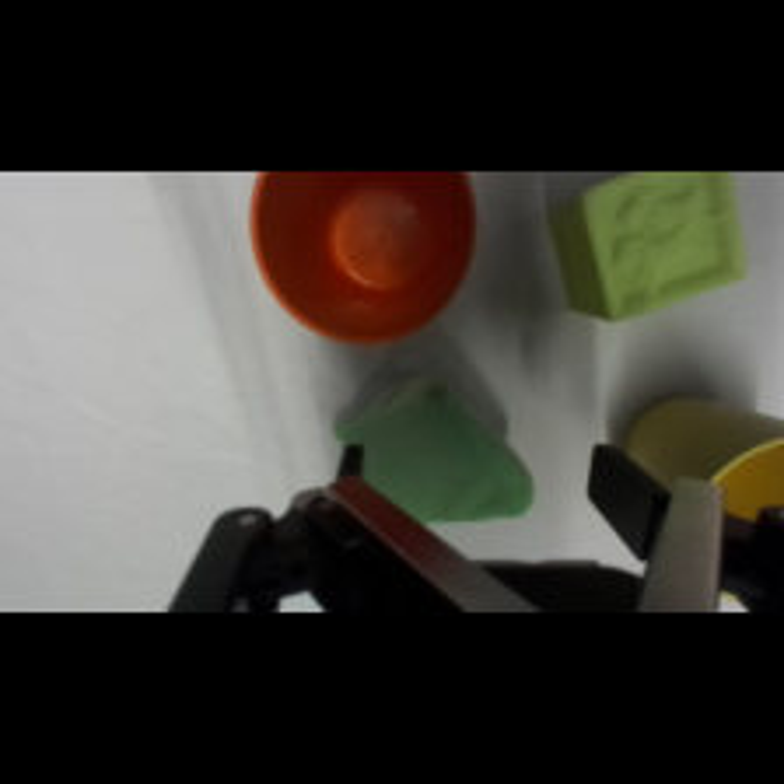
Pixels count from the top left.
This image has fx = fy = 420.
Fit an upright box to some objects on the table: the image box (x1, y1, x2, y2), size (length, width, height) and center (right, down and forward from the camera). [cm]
lime green block: [550, 172, 746, 322]; [5.9, 5.5, 5.1]; [11.0, -6.9, 19.6] cm

